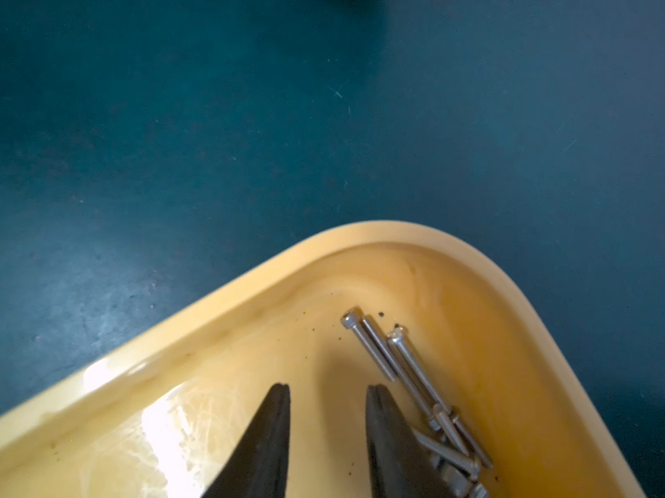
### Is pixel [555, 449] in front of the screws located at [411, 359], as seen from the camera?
Yes.

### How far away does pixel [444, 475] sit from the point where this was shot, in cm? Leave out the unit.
13.2

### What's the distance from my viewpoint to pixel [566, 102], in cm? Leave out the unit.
19.7

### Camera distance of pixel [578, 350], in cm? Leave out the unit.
16.6

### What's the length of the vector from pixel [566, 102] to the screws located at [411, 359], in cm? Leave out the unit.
19.7

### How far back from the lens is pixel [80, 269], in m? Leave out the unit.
0.119

